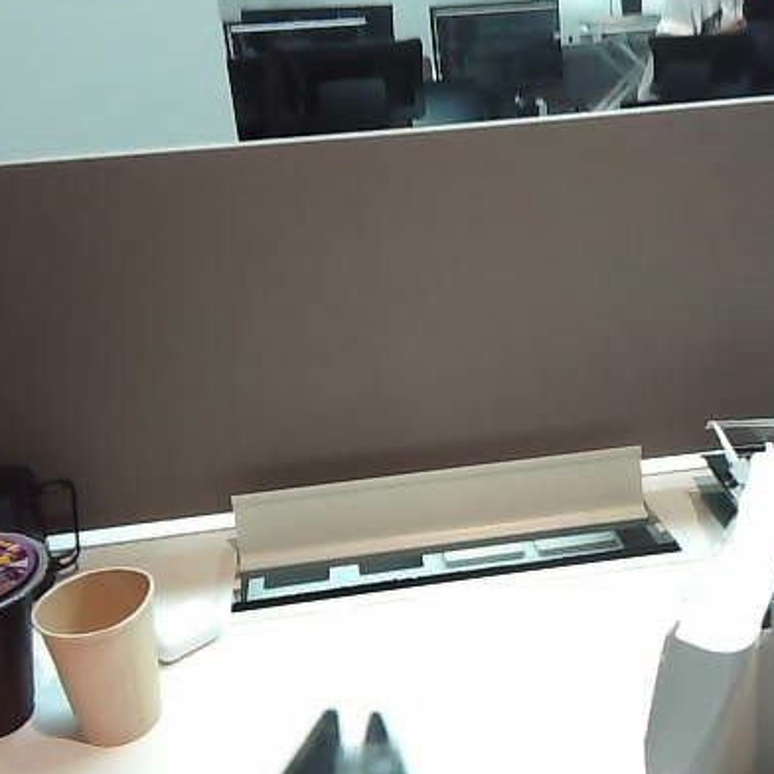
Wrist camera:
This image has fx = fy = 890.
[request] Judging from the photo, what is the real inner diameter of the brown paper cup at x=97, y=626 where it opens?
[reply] 2.5 inches
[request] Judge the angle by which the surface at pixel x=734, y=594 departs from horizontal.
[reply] 3°
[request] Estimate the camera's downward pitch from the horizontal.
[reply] 22°
